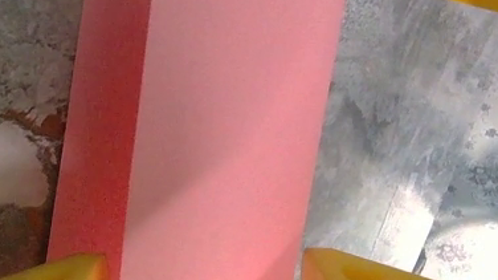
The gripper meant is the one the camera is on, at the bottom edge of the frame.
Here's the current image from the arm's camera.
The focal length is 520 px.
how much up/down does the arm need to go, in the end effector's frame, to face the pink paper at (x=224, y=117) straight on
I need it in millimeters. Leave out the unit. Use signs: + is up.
+24
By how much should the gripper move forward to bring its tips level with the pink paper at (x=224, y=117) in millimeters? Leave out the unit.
15
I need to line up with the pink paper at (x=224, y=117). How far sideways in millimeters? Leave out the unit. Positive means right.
+4
